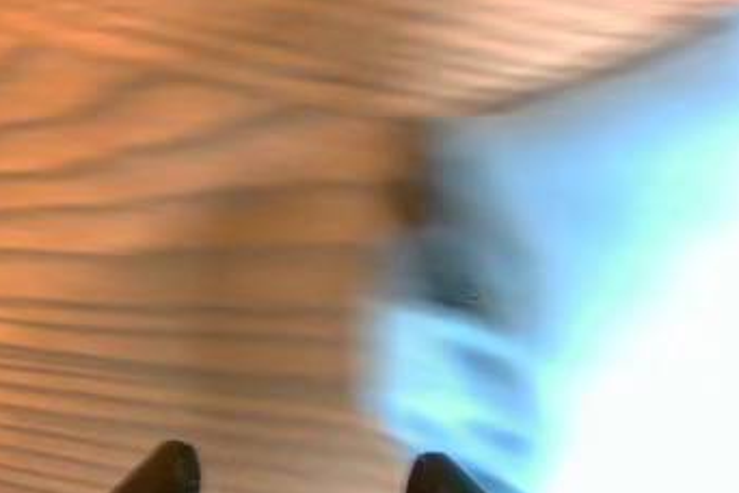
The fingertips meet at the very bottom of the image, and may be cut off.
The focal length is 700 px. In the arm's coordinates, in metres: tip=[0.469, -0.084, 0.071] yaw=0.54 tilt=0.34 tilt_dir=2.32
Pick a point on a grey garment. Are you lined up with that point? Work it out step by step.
Grey garment: pixel (681, 334)
Where the gripper would land: (325, 341)
Error right in the image ≈ 0.078 m
Error up in the image ≈ 0.006 m
Image right, in the arm's axes = (cos(yaw), sin(yaw)) = (cos(0.54), sin(0.54)) = (0.858, 0.514)
Image up, in the arm's axes = (-sin(yaw), cos(yaw)) = (-0.514, 0.858)
Move = error right × image right + error up × image up = 0.078 × (0.858, 0.514) + 0.006 × (-0.514, 0.858) = (0.064, 0.045) m
New position = tip + move = (0.469, -0.084) + (0.064, 0.045) = (0.533, -0.039) m
Length of the move = √(0.064² + 0.045²) = 0.078 m
Lined up (within 0.02 m)? 0.078 ≥ 0.02, so no
